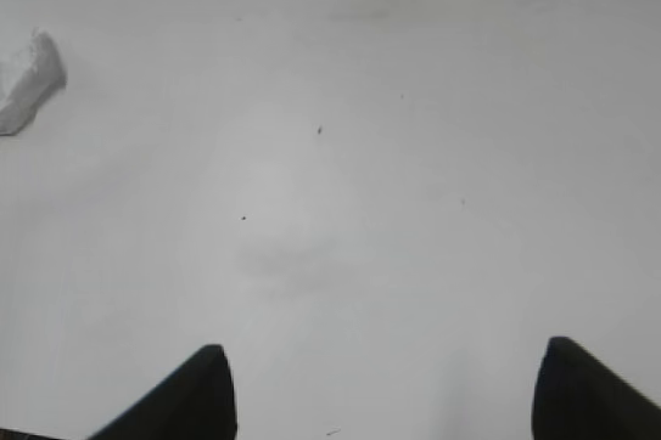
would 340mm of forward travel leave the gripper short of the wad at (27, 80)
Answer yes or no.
no
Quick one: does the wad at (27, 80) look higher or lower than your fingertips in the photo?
higher
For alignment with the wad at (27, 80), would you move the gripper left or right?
left
